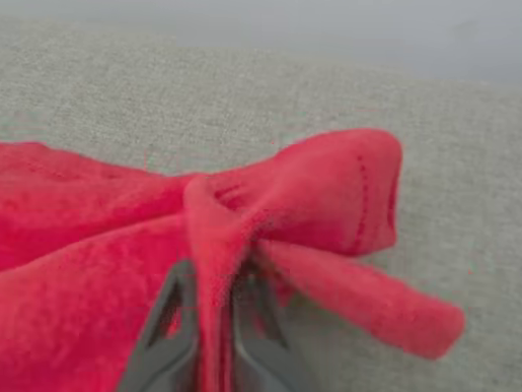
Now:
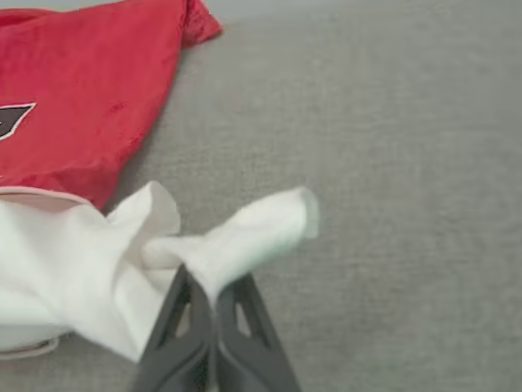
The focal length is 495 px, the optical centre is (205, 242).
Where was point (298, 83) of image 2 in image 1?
out of view
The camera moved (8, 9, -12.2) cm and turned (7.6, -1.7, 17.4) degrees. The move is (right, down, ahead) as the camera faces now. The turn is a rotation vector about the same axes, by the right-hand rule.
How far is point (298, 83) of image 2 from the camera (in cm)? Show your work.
In image 1: out of view, so can't triangulate
Depth: about 25.6 cm
